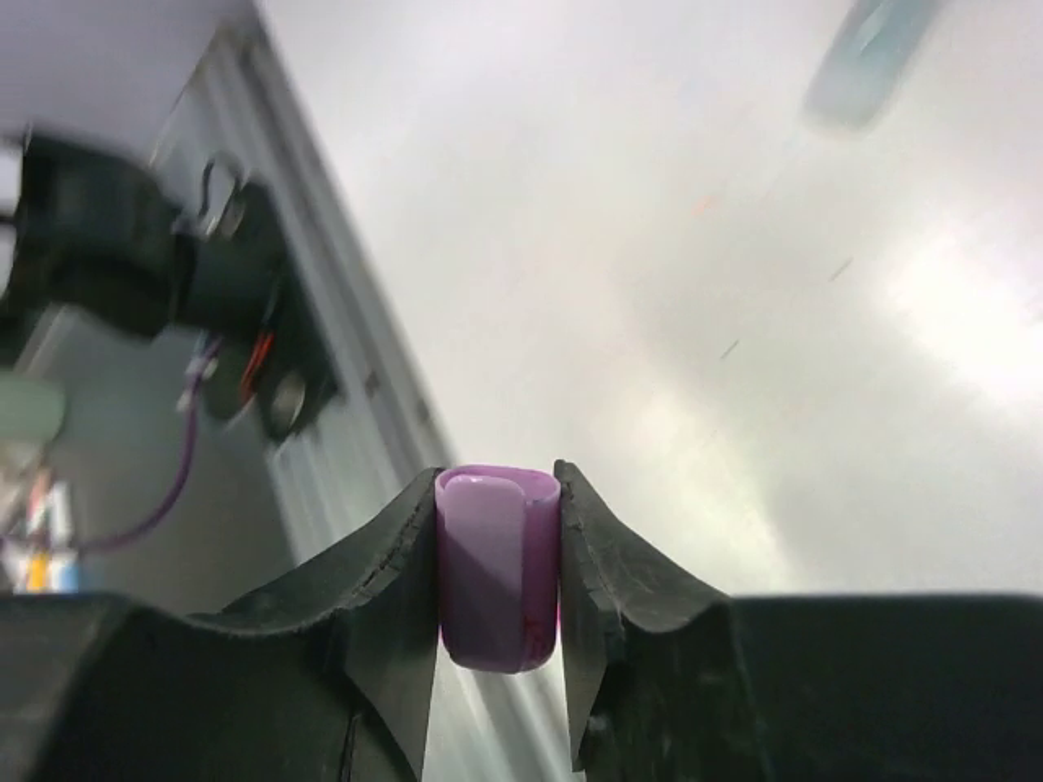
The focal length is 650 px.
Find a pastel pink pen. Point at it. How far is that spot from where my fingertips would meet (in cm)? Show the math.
Where the fingertips would meet: pixel (501, 478), depth: about 14.9 cm
Pastel pink pen: pixel (497, 512), depth: about 11.1 cm
Ahead = object depth - fingertip depth = 11.1 - 14.9 = -3.8 cm
Right of the fingertips: about 0.1 cm
Down from the fingertips: about 0.1 cm
Total distance = sqrt(ahead^2 + right^2 + down^2) = sqrt((-3.8)^2 + 0.1^2 + 0.1^2) = 3.8 cm
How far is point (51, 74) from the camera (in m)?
0.525
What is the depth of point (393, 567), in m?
0.088
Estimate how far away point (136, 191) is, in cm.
33.2
